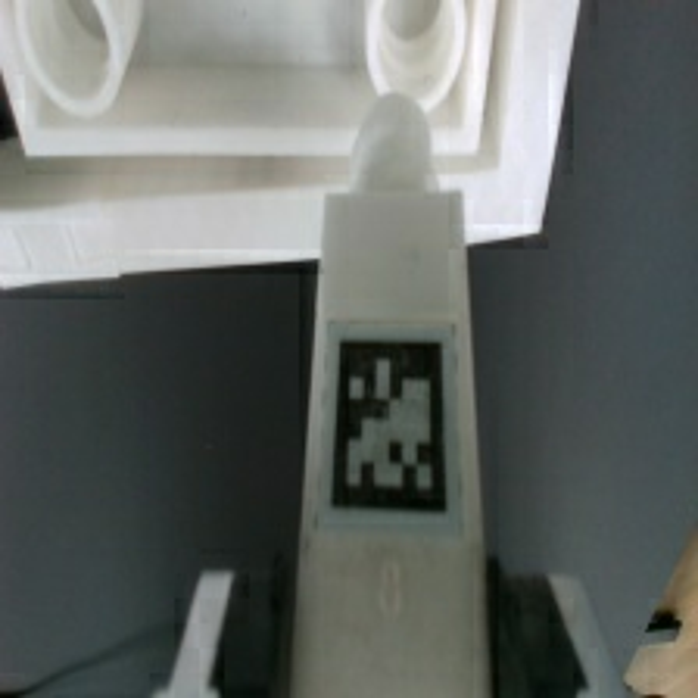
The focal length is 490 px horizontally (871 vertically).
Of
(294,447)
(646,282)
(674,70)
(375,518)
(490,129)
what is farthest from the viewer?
(294,447)

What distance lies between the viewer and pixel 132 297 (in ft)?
0.797

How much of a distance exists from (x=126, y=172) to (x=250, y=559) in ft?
0.634

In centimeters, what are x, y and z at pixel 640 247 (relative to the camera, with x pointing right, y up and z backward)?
(13.7, 2.6, -23.7)

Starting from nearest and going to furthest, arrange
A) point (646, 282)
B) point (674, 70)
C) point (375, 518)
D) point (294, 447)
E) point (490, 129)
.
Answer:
point (375, 518) → point (490, 129) → point (674, 70) → point (646, 282) → point (294, 447)

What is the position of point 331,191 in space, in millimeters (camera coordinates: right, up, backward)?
(-8, 33, -187)

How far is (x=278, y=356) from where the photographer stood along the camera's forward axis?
26.1 cm

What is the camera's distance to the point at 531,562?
348mm

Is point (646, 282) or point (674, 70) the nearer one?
point (674, 70)

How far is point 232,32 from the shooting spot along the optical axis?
0.190 meters

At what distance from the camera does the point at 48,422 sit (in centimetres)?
27.9

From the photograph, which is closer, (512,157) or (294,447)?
(512,157)

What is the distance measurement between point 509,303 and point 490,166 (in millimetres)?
76

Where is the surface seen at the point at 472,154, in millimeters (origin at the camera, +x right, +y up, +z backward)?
(44, 40, -183)

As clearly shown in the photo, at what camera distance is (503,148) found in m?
0.181

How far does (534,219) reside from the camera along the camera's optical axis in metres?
0.195

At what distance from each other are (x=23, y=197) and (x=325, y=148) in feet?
0.382

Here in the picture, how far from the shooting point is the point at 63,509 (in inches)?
12.27

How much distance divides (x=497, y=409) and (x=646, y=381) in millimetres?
81

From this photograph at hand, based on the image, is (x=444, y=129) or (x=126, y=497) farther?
(x=126, y=497)

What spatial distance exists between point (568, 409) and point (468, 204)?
0.432 ft

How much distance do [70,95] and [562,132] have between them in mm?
190

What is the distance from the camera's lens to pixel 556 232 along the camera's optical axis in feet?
0.762
